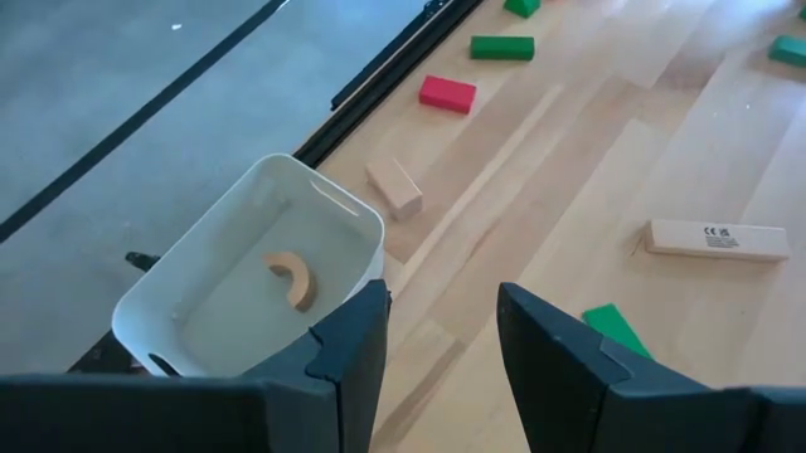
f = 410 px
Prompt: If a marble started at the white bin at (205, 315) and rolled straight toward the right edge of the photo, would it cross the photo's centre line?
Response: Yes

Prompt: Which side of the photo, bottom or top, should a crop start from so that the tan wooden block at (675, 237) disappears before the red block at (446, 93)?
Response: Bottom

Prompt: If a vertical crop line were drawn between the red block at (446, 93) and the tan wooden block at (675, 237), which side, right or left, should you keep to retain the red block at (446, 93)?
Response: Left

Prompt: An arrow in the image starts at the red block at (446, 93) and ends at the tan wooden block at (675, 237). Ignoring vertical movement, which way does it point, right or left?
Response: Right

